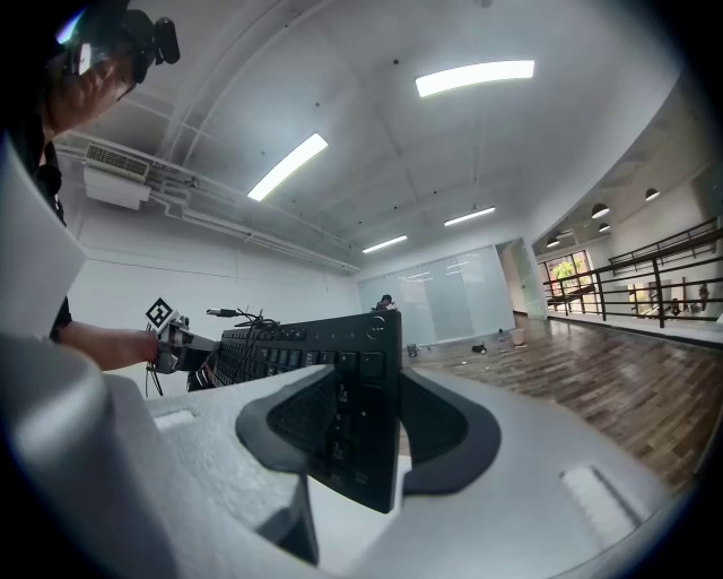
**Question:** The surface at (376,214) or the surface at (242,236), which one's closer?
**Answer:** The nearer one is the surface at (242,236).

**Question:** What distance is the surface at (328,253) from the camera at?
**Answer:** Close to 462 centimeters.

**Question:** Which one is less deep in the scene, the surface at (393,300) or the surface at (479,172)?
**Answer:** The surface at (479,172) is closer.

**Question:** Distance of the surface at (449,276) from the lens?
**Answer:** The camera is 450 centimeters from the surface at (449,276).

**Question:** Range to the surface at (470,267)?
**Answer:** Maybe 427 centimeters.

